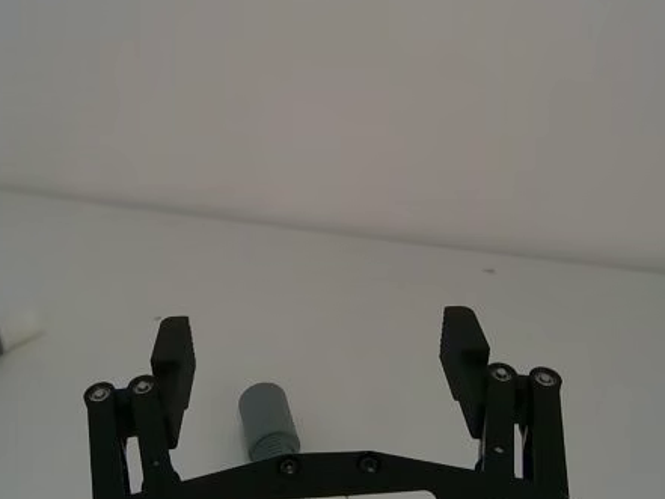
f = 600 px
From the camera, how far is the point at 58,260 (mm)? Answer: 492 mm.
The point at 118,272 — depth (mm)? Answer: 484 mm.
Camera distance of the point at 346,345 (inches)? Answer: 17.2 in.
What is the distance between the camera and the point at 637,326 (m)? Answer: 0.496 m.
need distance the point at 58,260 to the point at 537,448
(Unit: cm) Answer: 45.5 cm.
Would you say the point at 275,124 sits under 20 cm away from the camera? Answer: No.
